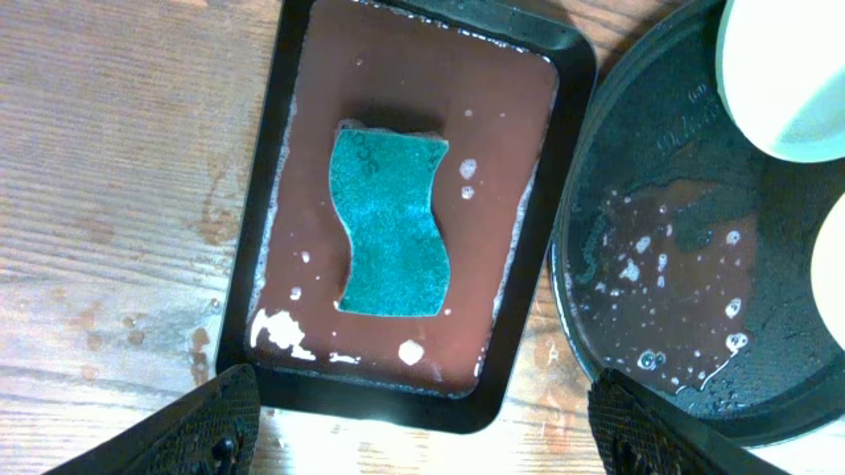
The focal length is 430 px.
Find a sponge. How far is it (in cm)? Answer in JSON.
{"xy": [394, 217], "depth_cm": 26.7}
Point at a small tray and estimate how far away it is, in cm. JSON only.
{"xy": [271, 238], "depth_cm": 28.5}
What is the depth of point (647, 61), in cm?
30.0
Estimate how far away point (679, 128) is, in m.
0.314
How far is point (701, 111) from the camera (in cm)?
31.4
